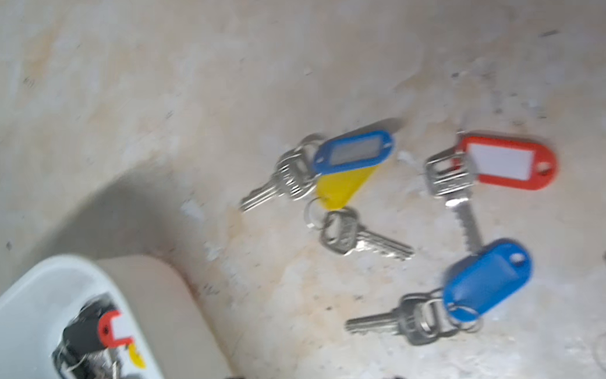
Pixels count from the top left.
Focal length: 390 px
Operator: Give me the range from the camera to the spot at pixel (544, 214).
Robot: About 197 millimeters.
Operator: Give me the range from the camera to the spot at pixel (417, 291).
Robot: About 217 millimeters.
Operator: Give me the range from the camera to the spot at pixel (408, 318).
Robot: About 216 millimeters.
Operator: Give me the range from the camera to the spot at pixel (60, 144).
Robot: About 295 millimeters.
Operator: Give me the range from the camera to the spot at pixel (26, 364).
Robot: About 284 millimeters.
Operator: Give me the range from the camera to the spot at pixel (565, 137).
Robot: About 194 millimeters.
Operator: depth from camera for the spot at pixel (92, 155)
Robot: About 285 millimeters.
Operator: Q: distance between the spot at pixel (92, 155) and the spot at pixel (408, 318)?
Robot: About 241 millimeters.
